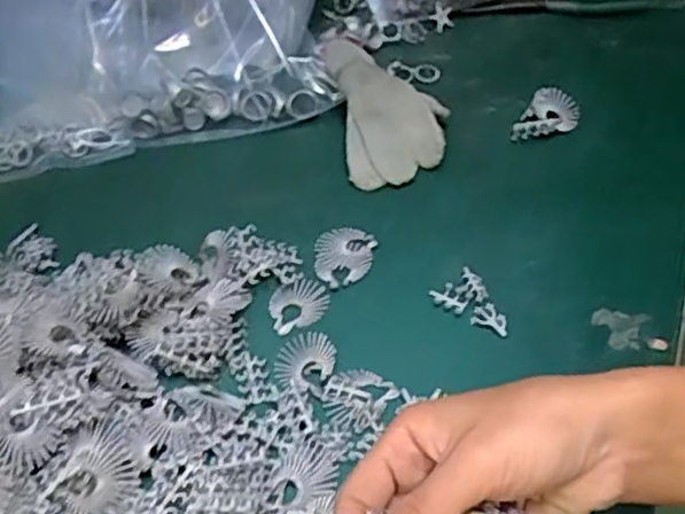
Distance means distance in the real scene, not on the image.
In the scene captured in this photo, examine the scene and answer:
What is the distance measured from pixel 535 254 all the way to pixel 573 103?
161 mm

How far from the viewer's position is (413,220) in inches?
21.62

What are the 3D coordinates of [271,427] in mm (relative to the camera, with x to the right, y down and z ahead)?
(-43, 102, 437)

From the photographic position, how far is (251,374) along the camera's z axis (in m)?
0.469

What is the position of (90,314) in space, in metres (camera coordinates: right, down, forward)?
(-0.156, 0.036, 0.452)

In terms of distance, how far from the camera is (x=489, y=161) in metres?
0.591

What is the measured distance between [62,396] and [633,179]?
466 millimetres

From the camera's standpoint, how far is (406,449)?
11.25 inches

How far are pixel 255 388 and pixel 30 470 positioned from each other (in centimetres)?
13.6

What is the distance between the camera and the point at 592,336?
0.465 meters

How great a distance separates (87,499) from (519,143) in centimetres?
41.1

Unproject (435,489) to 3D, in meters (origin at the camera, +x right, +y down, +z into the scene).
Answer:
(0.033, 0.081, 0.255)

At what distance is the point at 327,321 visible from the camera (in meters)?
0.494

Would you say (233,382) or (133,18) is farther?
(133,18)

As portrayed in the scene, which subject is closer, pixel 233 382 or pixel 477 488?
pixel 477 488

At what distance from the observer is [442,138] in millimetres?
580

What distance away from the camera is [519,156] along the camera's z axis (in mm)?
594

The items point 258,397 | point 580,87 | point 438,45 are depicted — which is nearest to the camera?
point 258,397

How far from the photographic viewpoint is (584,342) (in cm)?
46.4

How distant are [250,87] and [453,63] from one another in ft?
0.619

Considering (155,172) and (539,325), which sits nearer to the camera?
(539,325)

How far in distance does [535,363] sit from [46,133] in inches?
18.10

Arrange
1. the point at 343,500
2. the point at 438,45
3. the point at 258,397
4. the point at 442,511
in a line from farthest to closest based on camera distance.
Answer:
the point at 438,45, the point at 258,397, the point at 343,500, the point at 442,511
